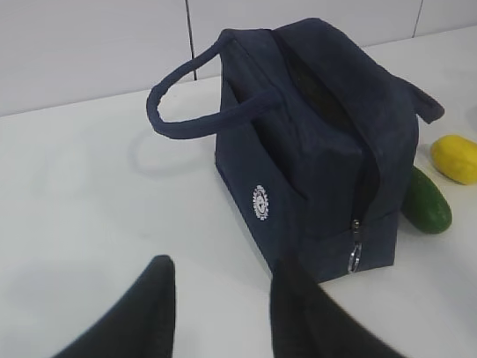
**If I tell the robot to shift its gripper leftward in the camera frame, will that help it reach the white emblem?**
no

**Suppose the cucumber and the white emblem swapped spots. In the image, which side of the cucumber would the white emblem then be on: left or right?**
right

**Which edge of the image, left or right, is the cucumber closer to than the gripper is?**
right

